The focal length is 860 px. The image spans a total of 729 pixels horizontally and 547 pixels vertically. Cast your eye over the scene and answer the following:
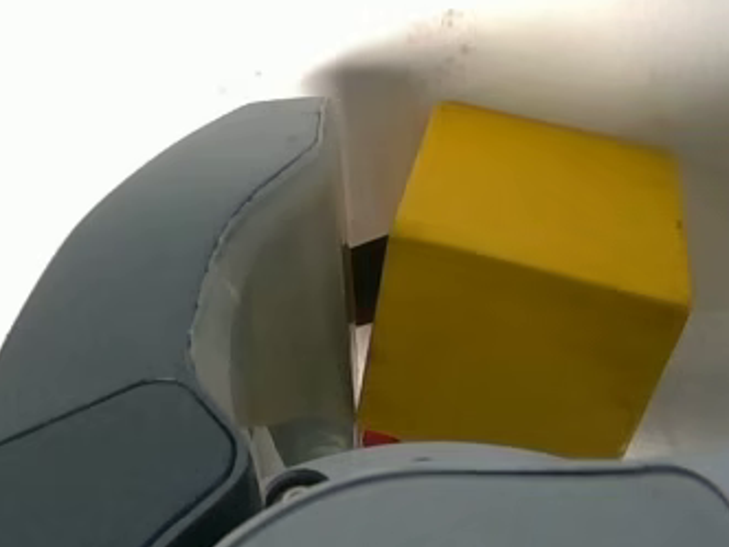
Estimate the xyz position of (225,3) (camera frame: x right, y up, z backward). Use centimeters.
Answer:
(-2.4, 4.7, -14.5)

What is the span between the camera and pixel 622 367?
11.9 centimetres

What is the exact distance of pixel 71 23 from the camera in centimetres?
15.5

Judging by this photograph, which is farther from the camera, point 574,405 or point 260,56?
point 260,56

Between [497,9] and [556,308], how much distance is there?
50 mm

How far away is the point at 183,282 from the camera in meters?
0.084

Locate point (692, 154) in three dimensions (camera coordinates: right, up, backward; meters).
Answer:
(0.054, 0.020, -0.142)

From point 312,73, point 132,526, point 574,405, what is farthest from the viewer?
point 312,73

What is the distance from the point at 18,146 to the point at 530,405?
0.118 metres

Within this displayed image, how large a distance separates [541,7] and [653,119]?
0.026 m

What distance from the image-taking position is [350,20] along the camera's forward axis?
0.141 m

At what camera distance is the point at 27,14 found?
15.5cm

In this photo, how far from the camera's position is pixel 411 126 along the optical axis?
0.151 m

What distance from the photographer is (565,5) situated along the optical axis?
0.431 ft

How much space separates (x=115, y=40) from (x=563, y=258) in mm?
92

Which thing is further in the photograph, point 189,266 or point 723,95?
point 723,95

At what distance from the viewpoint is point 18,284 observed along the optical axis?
0.202 meters

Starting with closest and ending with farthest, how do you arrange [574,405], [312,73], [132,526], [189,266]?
[132,526] → [189,266] → [574,405] → [312,73]

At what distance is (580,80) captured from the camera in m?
0.138

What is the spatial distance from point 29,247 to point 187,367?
0.133 metres

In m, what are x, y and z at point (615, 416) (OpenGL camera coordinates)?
(0.035, -0.020, -0.123)

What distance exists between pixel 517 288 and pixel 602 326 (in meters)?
0.012
